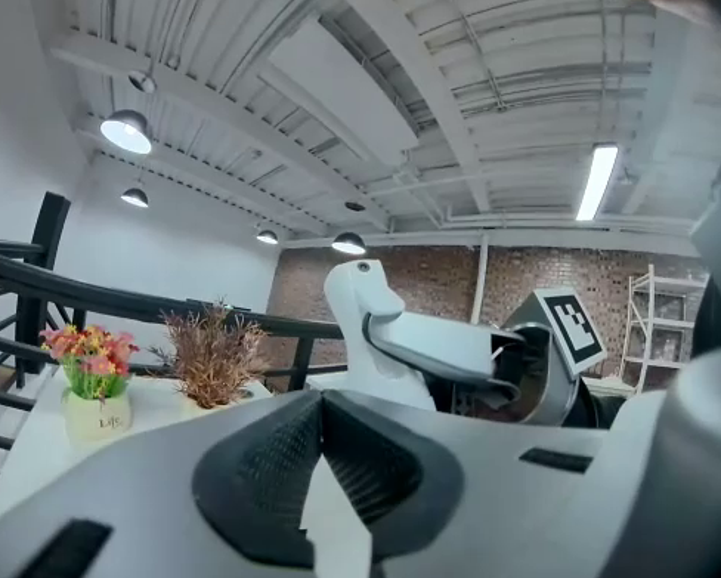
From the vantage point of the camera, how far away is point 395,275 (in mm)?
5081

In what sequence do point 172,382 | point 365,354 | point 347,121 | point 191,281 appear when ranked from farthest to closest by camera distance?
point 191,281 → point 347,121 → point 172,382 → point 365,354

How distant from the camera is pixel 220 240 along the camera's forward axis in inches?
203.29

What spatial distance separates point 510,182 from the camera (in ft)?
10.26

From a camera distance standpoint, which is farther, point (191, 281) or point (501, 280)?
point (191, 281)

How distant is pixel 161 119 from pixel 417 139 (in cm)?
389.9

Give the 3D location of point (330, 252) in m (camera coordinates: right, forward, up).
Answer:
(-0.837, 6.144, 1.040)

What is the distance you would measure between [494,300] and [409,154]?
2939 millimetres

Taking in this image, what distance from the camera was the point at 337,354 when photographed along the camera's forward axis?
4794 millimetres

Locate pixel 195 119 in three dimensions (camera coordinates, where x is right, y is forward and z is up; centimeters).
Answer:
(-241.5, 227.8, 260.1)

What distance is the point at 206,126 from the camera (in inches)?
97.27

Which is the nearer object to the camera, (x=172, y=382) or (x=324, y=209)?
(x=172, y=382)

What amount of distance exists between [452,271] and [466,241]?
0.64m

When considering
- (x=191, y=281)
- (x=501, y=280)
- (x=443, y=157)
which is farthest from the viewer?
(x=191, y=281)

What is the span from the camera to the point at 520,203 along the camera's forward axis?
3.62 meters

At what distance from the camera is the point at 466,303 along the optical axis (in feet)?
13.85

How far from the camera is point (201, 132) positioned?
102.36 inches

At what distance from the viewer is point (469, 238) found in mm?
4186

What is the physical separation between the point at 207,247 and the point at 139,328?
2.65 m

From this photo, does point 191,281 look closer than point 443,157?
No

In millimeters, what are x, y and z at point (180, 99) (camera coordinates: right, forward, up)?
(-2015, 1571, 2229)

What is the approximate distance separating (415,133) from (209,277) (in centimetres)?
564.3

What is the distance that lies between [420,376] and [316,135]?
351.9 cm
